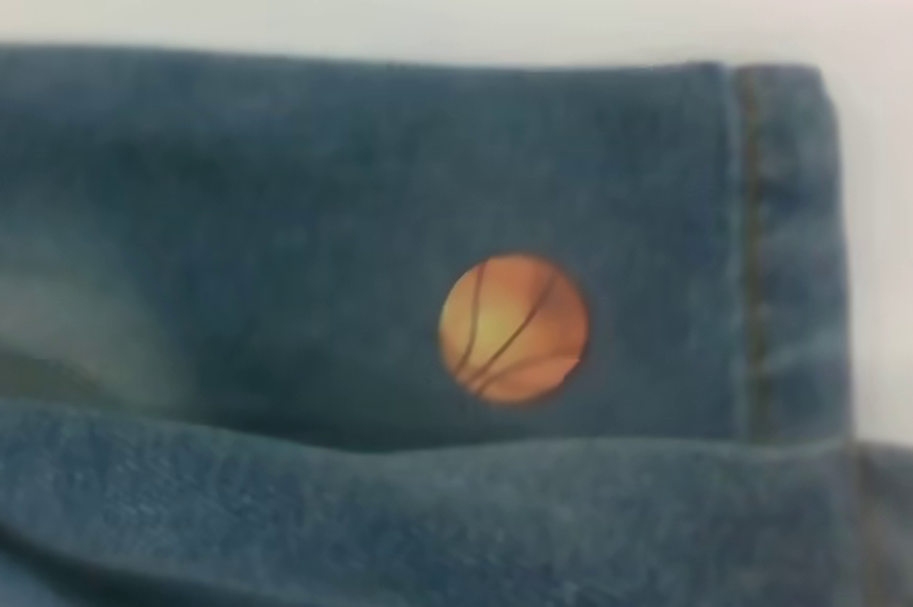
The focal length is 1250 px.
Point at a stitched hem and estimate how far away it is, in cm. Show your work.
Pixel: (779, 244)
Edges: (783, 66), (804, 438)
Span in the image = sqrt((804 - 783)**2 + (438 - 66)**2) = 373 px
Actual span ~ 7.4 cm
Distance = focal length * actual span / span in the image = 1250 * 7.4 / 373 = 24.8 cm
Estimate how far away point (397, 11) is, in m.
0.277
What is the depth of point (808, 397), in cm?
23.9
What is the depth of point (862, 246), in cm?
24.2
